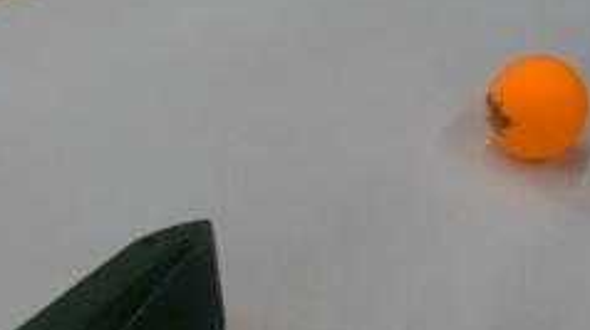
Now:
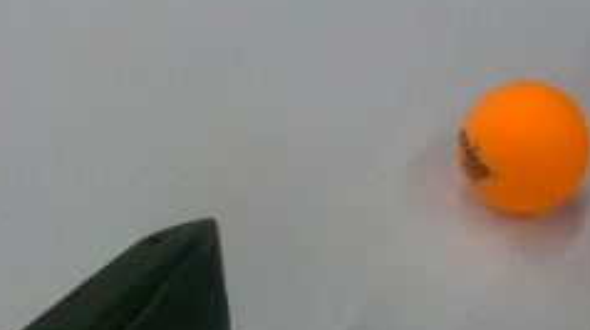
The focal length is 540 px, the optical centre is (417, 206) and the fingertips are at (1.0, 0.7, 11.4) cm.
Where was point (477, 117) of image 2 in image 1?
[500, 81]
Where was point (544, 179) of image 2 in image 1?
[554, 129]
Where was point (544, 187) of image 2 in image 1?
[554, 135]
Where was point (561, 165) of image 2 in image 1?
[567, 116]
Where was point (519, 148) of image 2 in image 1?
[534, 102]
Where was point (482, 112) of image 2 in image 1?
[504, 77]
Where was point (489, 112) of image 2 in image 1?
[510, 77]
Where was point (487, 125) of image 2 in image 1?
[508, 86]
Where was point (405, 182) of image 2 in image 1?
[442, 141]
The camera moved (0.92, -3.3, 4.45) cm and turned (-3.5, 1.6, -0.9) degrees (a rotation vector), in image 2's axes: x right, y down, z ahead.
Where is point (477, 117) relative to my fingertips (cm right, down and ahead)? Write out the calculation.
Same point in image 1: (500, 81)
Lens distortion: small
Corrected for the turn = (500, 81) rotated by (3.5, -1.6, 0.9) degrees = (488, 48)
Disparity in y = 48 − 117 = -69 px
Pixels from centre = 48 − 206 = -158 px
Depth = (focal length × move down − pixels from centre × move ahead) / disparity = (540 × (-3.3) − (-158) × 4.45) / (-69) = (-1782 − (-703.1)) / (-69) = -1078.9 / (-69) = 15.6 cm
Right of the camera = (x − centre x) × depth / focal length = (477 − 417) × 15.6 / 540 = 1.7 cm
Down from the camera = (y − centre y) × depth / focal length = (117 − 206) × 15.6 / 540 = -2.6 cm
Offset = (right, down, depth) − fingertips = (1.7, -2.6, 15.6) − (1.0, 0.7, 11.4) = (0.7, -3.3, 4.2) cm
Between the fingers? no
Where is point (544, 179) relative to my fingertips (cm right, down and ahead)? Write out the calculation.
Same point in image 1: (554, 129)
Lens distortion: small
Corrected for the turn = (554, 129) rotated by (3.5, -1.6, 0.9) degrees = (541, 98)
Disparity in y = 98 − 179 = -81 px
Pixels from centre = 98 − 206 = -108 px
Depth = (focal length × move down − pixels from centre × move ahead) / disparity = (540 × (-3.3) − (-108) × 4.45) / (-81) = (-1782 − (-480.6)) / (-81) = -1301.4 / (-81) = 16.1 cm
Right of the camera = (x − centre x) × depth / focal length = (544 − 417) × 16.1 / 540 = 3.8 cm
Down from the camera = (y − centre y) × depth / focal length = (179 − 206) × 16.1 / 540 = -0.8 cm
Offset = (right, down, depth) − fingertips = (3.8, -0.8, 16.1) − (1.0, 0.7, 11.4) = (2.8, -1.5, 4.7) cm
Between the fingers? no
